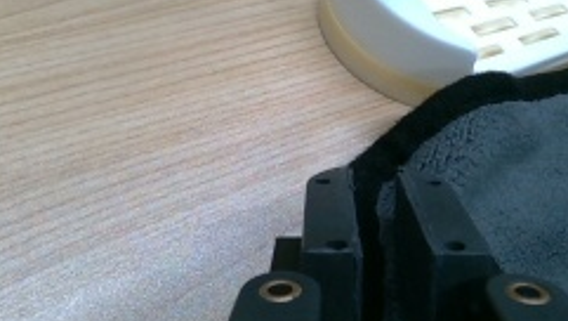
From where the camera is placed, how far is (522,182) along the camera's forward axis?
0.128m

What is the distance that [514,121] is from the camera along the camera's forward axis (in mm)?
146

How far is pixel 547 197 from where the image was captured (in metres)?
0.127

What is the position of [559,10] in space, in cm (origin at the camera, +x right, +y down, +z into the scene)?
(10.0, -5.5, 18.0)

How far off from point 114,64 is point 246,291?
0.085 meters

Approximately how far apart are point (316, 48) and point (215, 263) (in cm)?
7.7

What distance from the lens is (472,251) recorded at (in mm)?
71

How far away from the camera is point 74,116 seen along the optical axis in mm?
122

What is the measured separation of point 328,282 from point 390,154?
50 mm

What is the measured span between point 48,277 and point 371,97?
9.5 cm

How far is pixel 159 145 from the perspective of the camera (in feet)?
0.403

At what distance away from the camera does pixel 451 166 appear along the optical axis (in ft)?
0.405

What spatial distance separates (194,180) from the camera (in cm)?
11.9

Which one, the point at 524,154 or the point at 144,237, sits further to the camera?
the point at 524,154

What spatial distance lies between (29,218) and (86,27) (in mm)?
57

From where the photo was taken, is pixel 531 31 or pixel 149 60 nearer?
pixel 149 60

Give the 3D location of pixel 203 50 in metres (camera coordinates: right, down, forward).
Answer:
(-0.022, -0.030, 0.144)

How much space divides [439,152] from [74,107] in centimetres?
8.9

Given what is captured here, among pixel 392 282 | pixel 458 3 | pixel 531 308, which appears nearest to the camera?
pixel 531 308

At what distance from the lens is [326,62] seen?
0.153 meters

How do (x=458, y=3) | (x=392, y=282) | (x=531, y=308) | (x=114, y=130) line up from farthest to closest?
(x=458, y=3)
(x=114, y=130)
(x=392, y=282)
(x=531, y=308)

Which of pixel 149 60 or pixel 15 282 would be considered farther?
pixel 149 60

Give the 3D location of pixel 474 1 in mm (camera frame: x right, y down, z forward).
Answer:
(64, -54, 169)
